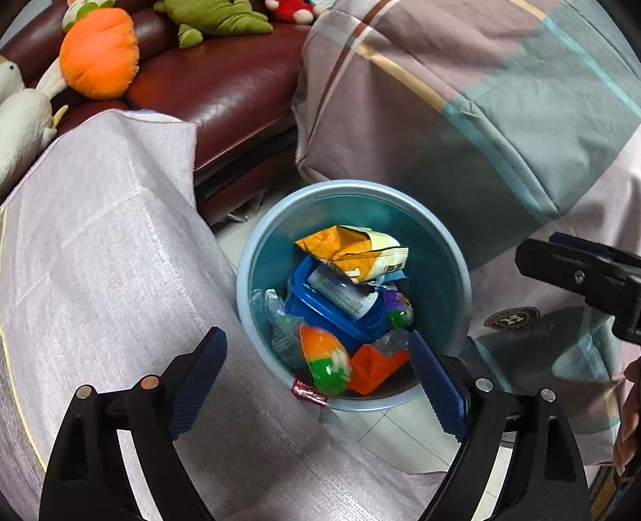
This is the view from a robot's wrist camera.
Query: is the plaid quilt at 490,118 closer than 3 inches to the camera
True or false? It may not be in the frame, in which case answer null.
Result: false
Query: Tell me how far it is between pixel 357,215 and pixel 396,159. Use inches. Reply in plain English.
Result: From pixel 357,215 to pixel 396,159 it is 3.5 inches.
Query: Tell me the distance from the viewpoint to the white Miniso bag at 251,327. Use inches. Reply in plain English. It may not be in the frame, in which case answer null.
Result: null
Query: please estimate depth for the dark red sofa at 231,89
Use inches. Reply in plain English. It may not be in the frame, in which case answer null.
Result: Seen from the camera, the dark red sofa at 231,89 lies at a depth of 15.2 inches.
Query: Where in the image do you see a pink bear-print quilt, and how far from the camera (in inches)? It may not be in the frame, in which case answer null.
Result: null
